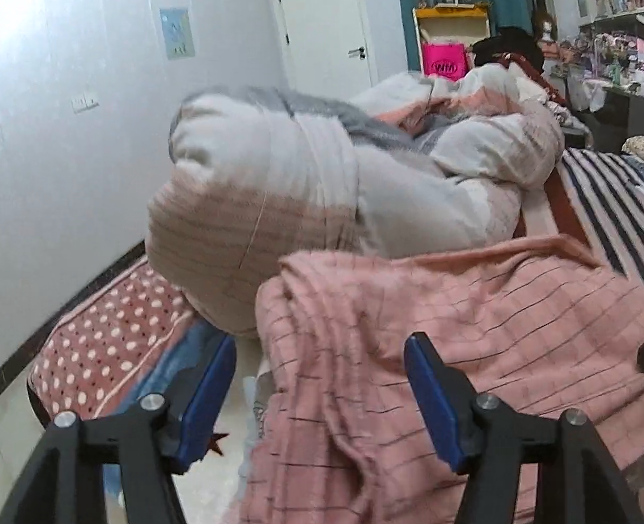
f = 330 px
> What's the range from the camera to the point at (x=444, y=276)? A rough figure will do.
0.2 m.
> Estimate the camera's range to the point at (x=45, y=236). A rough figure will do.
1.2 m.
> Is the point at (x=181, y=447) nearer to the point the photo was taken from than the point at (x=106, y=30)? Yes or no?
Yes.
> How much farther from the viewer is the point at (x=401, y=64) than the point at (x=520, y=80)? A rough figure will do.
1.1 m.
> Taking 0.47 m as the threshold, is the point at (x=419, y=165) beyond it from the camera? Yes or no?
No.
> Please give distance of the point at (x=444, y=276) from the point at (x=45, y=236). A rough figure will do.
1.8 m.
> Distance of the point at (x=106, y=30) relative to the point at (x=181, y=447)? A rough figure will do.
2.3 m.
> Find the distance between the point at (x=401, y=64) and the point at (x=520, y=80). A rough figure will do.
1.4 m.
